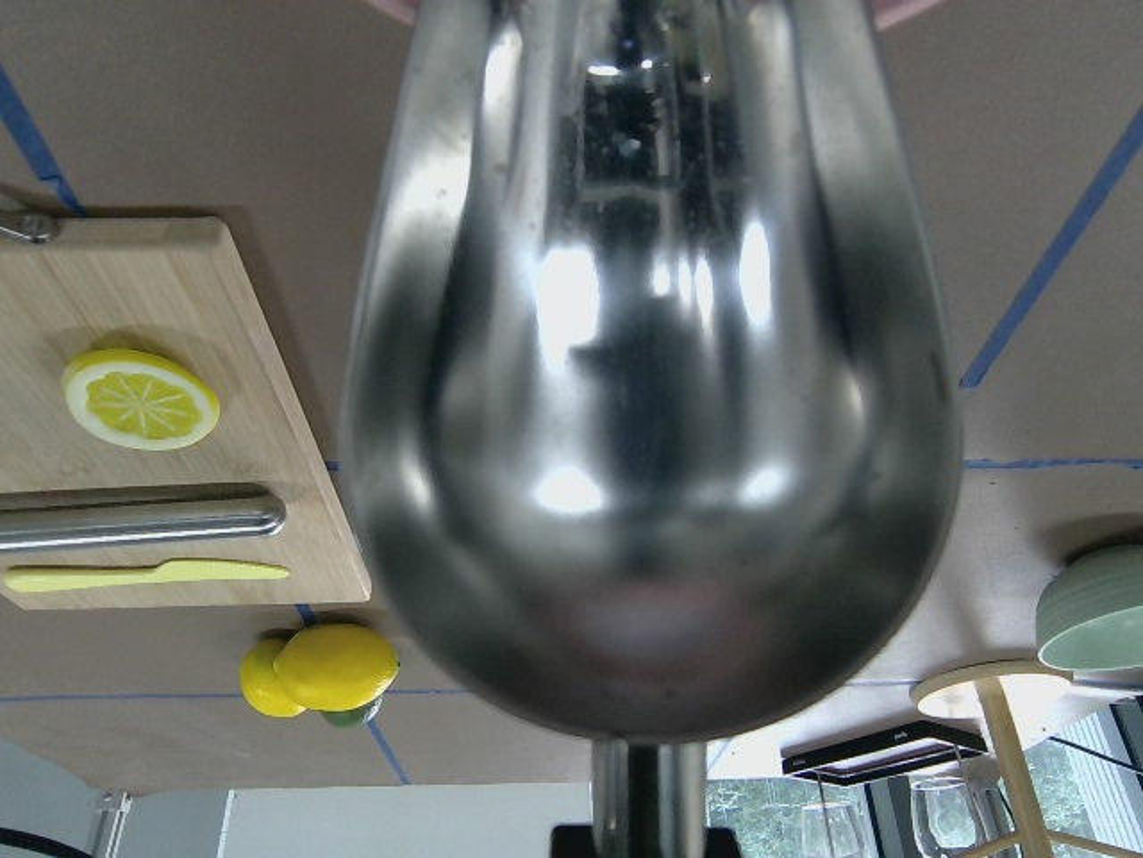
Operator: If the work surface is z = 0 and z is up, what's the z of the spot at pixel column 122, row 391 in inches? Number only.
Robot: 1.3
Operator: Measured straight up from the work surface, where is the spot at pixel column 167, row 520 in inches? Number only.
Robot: 1.3
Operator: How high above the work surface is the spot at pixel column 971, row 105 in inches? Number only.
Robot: 0.0
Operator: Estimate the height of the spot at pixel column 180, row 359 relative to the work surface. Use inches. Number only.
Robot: 0.6
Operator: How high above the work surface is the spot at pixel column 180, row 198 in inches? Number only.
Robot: 0.0
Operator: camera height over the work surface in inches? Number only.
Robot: 10.0
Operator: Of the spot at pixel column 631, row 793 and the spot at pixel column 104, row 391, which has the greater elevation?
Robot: spot at pixel column 631, row 793
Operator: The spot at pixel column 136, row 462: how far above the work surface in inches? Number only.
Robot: 0.7
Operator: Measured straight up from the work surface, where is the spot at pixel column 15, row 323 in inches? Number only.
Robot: 0.7
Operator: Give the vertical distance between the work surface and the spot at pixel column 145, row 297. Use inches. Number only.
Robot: 0.6
